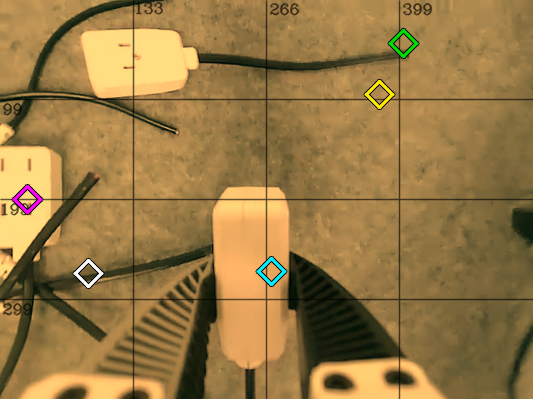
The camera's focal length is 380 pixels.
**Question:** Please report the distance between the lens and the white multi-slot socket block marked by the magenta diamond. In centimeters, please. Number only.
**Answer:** 18.2

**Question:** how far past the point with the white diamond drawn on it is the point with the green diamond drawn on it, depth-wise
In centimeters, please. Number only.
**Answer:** 5.1

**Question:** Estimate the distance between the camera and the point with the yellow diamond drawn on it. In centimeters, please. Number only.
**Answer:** 24.7

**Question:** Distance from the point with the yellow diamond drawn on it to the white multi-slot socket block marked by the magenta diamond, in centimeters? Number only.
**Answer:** 21.2

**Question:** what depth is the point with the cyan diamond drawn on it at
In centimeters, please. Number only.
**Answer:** 11.0

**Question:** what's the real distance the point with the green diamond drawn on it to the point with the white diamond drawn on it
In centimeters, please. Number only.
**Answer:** 24.3

